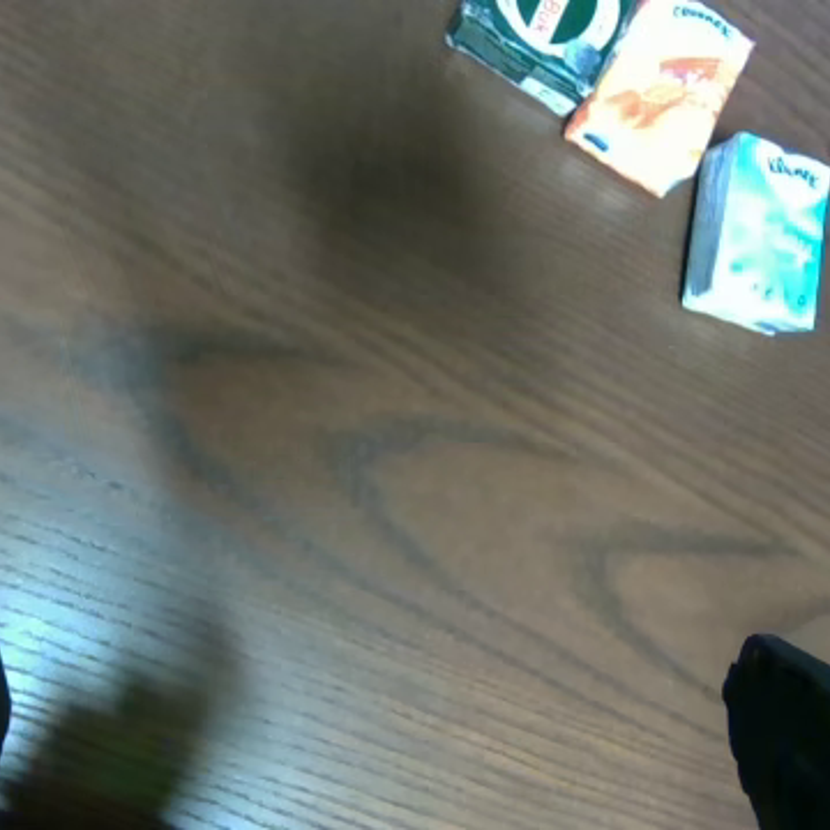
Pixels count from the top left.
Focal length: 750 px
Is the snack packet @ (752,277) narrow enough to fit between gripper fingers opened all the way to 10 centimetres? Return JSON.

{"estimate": true}

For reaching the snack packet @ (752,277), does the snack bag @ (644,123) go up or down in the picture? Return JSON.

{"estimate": "down"}

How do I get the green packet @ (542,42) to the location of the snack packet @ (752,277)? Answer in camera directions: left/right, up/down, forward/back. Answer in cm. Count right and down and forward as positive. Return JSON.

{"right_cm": 9.0, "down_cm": 8.9, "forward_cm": 1.5}

